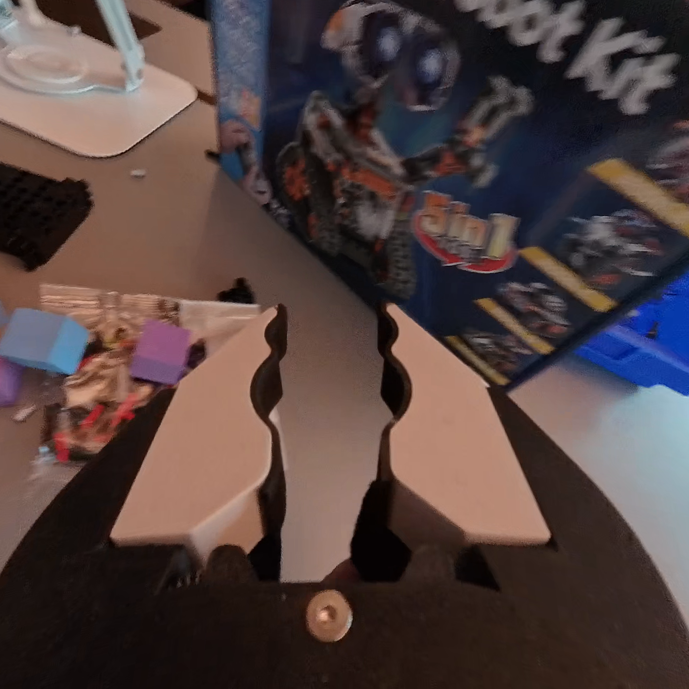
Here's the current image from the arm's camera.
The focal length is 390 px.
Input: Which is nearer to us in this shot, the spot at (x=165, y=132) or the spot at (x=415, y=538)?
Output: spot at (x=415, y=538)
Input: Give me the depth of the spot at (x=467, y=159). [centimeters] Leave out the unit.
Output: 19.3
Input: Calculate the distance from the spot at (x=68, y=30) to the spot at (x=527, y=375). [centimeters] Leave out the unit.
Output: 56.1
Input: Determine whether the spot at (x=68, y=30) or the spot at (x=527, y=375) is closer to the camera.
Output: spot at (x=527, y=375)
